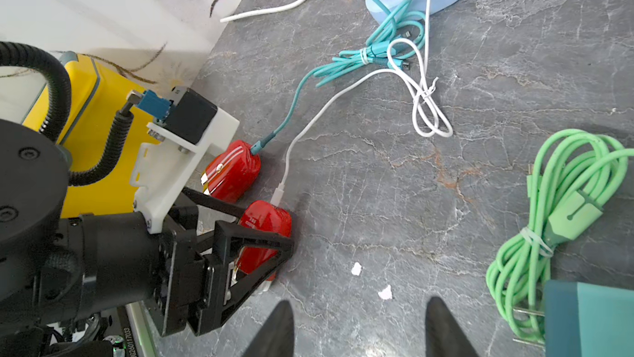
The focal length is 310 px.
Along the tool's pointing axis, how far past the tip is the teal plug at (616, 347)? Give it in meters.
about 0.014 meters
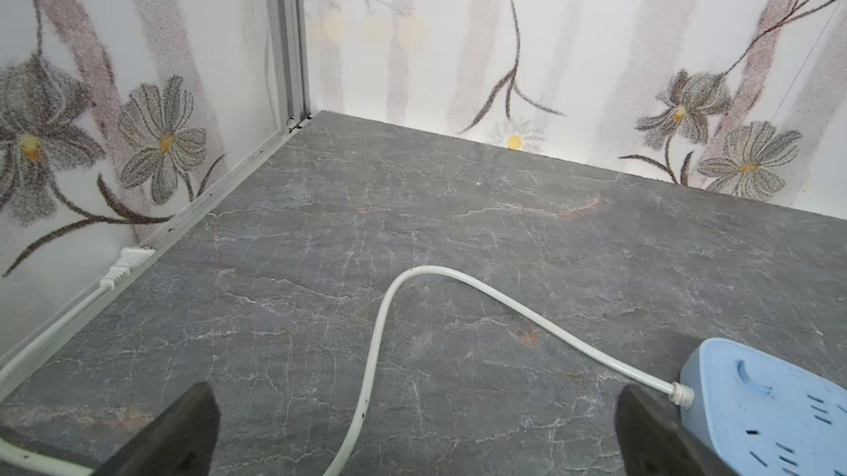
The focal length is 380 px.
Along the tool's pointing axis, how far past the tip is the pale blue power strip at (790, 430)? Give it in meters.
about 0.062 meters
